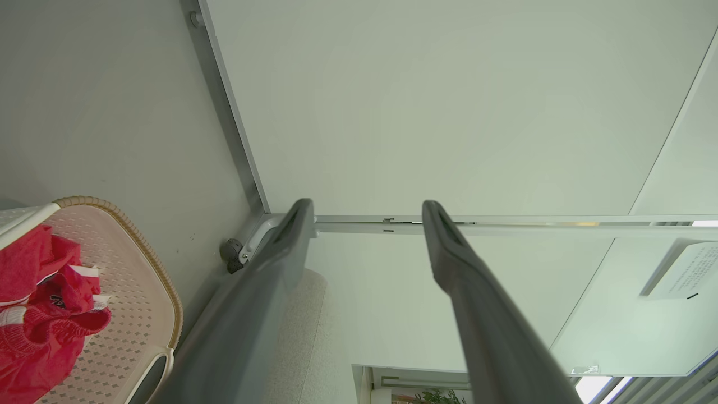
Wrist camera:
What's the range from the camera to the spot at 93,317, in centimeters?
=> 35.5 centimeters
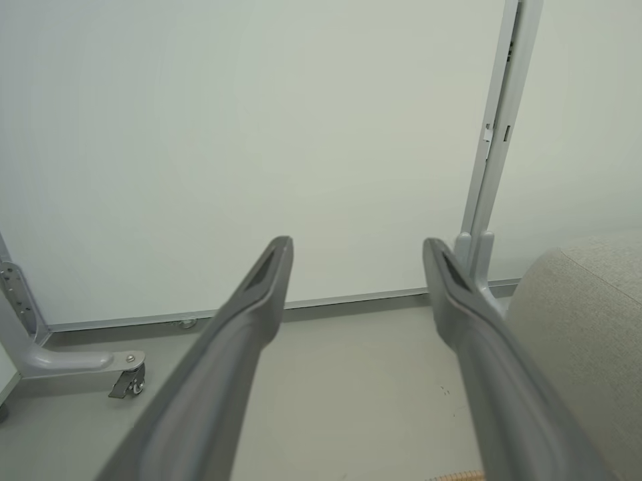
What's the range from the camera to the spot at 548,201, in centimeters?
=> 78.2 centimeters
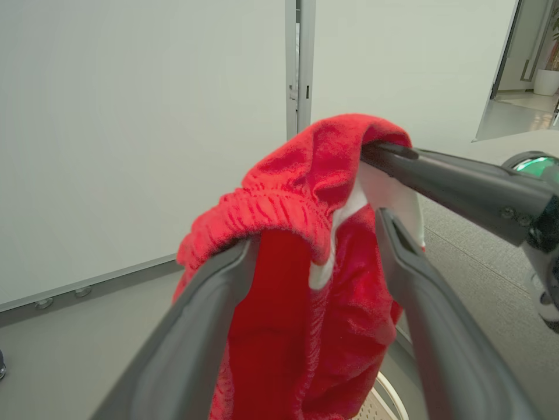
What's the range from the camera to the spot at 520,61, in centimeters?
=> 343.9 centimeters
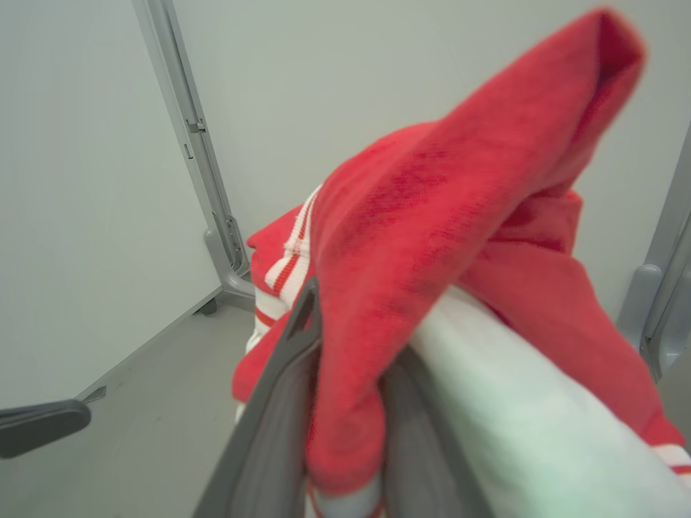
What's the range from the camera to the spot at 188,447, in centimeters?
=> 66.2 centimeters
